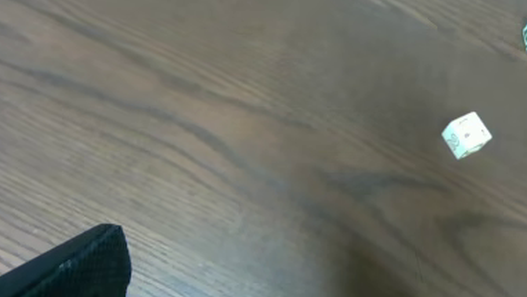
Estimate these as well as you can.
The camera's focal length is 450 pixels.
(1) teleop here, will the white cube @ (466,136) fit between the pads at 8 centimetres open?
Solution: Yes.
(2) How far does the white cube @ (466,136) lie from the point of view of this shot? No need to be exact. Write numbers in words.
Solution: Forty-three centimetres.
